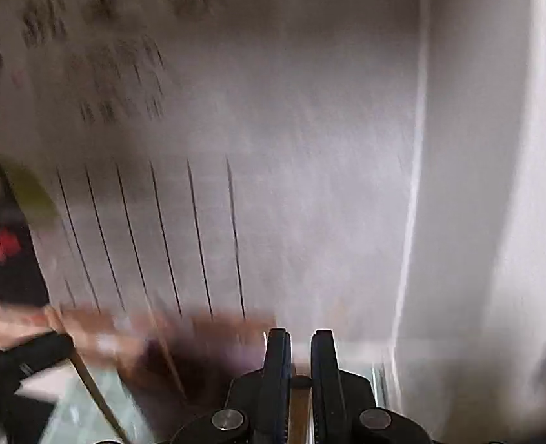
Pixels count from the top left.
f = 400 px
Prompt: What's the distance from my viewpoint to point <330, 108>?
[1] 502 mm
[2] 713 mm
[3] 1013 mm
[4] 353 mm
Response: [4] 353 mm

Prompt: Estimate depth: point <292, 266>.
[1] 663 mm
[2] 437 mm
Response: [2] 437 mm

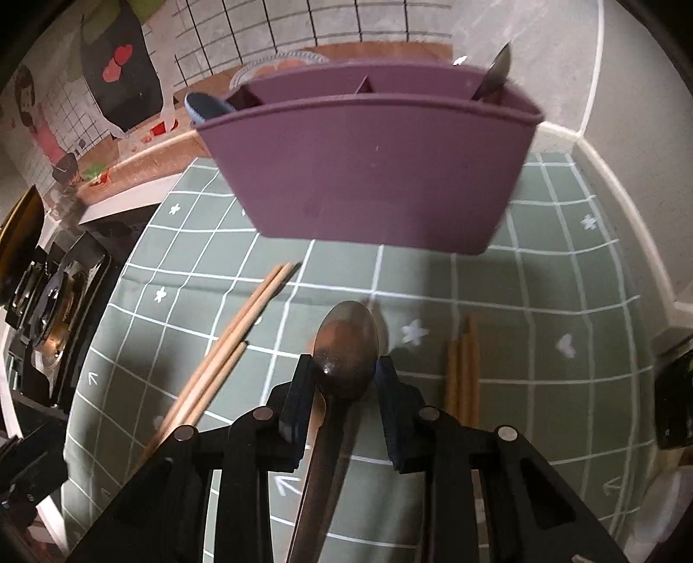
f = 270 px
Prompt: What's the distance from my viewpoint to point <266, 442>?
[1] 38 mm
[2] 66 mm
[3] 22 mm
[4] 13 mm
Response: [2] 66 mm

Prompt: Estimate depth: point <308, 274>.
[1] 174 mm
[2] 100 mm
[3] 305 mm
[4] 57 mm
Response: [1] 174 mm

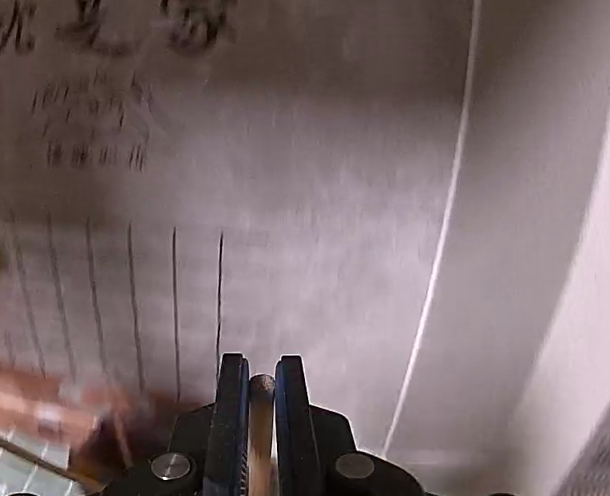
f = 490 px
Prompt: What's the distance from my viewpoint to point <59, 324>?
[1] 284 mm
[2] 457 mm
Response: [2] 457 mm

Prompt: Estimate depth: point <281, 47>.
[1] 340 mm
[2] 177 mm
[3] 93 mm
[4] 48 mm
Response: [1] 340 mm

